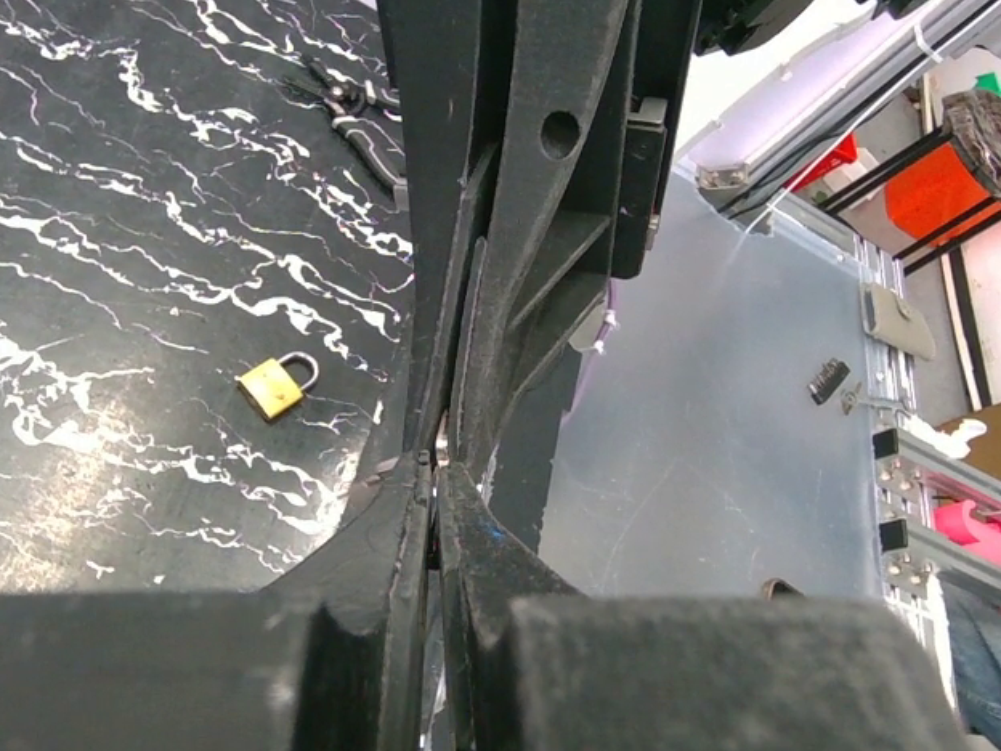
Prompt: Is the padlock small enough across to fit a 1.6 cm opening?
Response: No

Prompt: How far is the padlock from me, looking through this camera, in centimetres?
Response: It's about 49.2 cm away.

